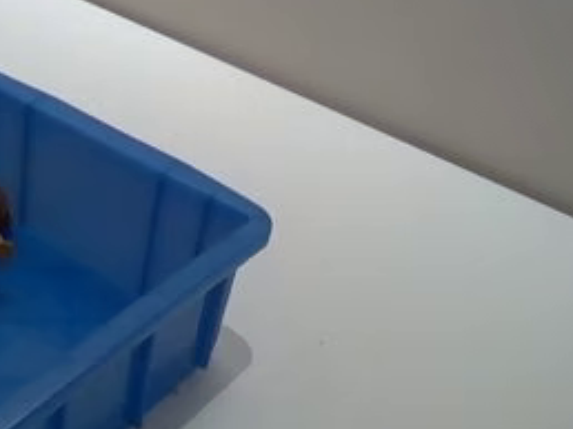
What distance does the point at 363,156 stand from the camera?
56.7 cm

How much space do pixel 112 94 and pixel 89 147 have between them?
19.2cm

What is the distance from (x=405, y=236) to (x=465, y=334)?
0.080 metres

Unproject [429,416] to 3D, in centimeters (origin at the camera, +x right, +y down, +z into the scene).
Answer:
(6.1, 8.8, 38.4)

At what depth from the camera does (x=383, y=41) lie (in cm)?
58.8

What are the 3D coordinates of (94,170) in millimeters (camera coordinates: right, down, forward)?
(-85, -19, 379)

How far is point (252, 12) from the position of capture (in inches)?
24.55

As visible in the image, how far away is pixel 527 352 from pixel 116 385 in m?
0.222

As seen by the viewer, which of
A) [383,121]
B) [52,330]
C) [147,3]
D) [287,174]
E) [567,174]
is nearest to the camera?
[52,330]

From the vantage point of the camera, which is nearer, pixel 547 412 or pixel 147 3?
pixel 547 412

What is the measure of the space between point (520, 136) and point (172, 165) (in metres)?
0.281

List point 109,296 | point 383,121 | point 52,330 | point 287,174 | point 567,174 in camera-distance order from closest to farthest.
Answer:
point 52,330 → point 109,296 → point 287,174 → point 567,174 → point 383,121

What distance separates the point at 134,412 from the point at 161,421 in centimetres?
2.0

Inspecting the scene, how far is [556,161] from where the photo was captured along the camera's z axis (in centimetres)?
56.5

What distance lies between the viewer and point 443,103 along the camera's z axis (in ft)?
1.919

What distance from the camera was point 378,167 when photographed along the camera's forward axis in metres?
0.561

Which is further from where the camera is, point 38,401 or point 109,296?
point 109,296

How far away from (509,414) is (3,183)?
256 millimetres

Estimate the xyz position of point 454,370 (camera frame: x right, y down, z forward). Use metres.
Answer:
(0.076, 0.072, 0.413)

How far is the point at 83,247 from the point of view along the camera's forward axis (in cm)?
40.0

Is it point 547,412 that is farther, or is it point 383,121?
point 383,121

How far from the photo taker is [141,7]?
664 mm

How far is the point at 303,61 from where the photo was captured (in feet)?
2.034
